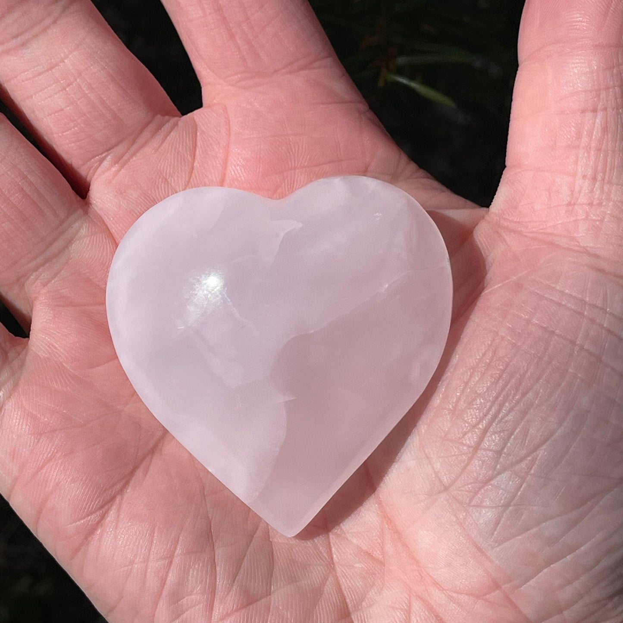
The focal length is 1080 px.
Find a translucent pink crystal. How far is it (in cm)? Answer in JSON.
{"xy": [281, 331], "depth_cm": 17.9}
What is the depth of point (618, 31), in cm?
18.6
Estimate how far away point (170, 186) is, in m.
0.207
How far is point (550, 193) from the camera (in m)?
0.192
